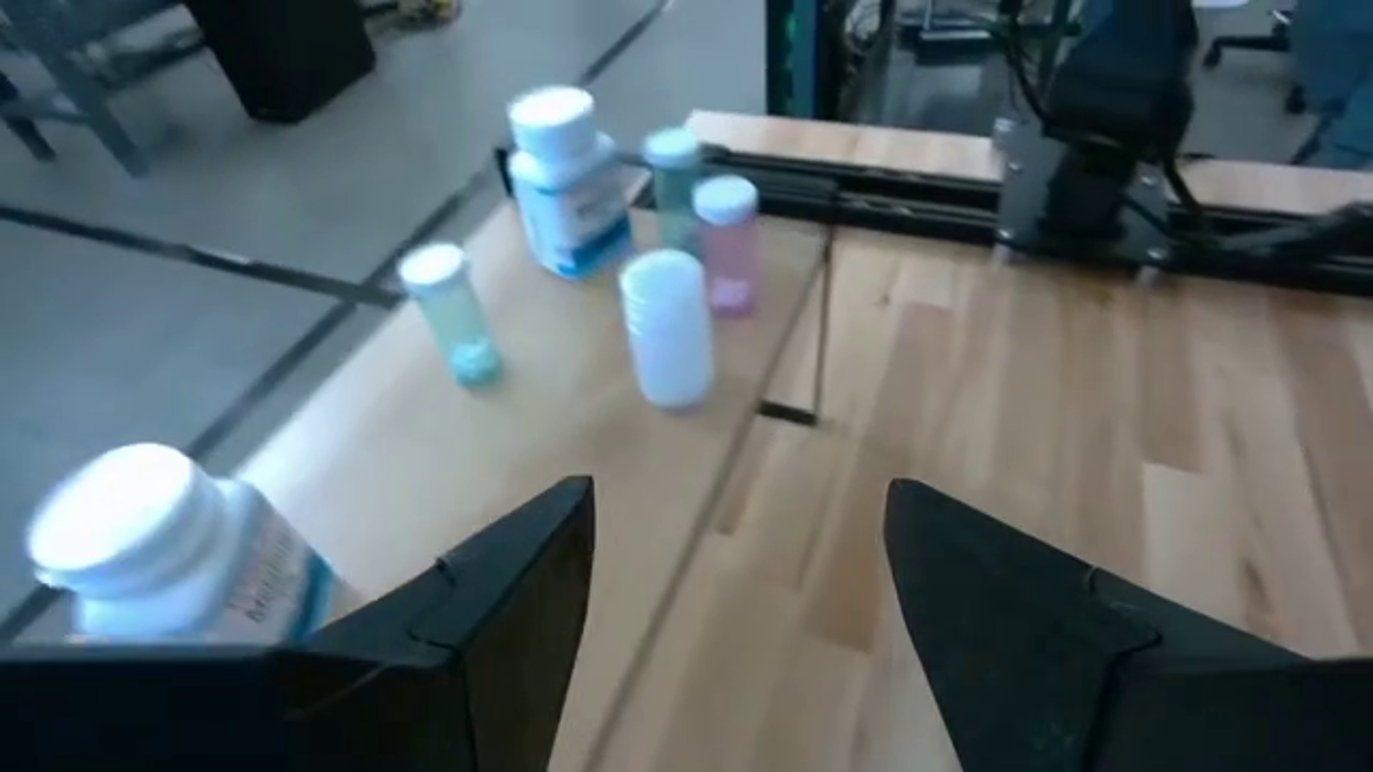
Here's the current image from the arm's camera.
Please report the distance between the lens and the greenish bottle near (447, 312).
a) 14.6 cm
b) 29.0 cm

b

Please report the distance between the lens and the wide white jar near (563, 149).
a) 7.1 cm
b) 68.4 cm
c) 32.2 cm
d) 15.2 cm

c

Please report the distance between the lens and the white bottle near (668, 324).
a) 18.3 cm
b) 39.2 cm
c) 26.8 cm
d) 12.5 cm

c

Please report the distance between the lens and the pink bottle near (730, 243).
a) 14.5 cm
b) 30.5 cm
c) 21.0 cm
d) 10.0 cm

b

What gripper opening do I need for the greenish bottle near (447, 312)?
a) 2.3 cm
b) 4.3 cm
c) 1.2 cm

a

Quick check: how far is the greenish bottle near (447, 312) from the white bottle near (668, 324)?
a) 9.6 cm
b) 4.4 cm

a

